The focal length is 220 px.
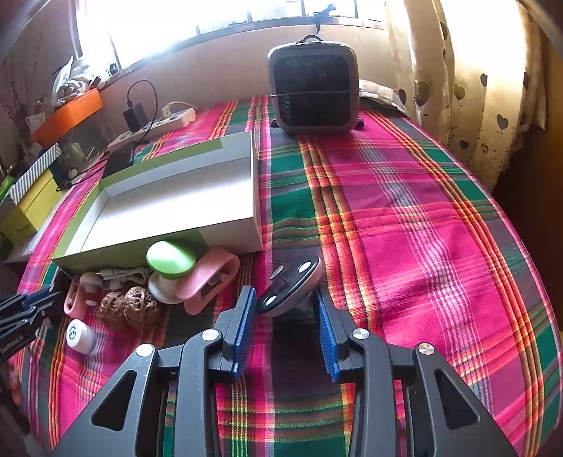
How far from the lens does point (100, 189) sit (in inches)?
9.60

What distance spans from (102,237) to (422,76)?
1.842 feet

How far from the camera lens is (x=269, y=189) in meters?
0.216

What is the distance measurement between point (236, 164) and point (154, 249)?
157 mm

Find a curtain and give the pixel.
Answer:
(464, 85)

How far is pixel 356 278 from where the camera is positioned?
140 millimetres

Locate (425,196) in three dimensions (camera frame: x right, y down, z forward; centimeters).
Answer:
(14.3, -3.3, 18.5)

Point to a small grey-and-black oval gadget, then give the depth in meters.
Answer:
[289,283], 0.108 meters

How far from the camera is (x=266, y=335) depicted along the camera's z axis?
0.399ft

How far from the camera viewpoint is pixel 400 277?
134 millimetres

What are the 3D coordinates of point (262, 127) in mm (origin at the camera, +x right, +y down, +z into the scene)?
(-31, -165, 335)

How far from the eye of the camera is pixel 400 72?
0.355 metres

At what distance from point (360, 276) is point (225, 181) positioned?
0.558 feet

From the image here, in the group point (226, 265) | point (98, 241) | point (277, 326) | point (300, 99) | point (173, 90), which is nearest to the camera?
point (277, 326)

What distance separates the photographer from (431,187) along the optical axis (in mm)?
193

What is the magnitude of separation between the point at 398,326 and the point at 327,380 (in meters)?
0.053

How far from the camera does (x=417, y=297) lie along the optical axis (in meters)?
0.121

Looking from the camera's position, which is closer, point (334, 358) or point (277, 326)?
point (334, 358)

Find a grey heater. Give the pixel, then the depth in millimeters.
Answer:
(313, 92), 240 millimeters

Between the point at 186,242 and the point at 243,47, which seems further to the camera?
the point at 243,47
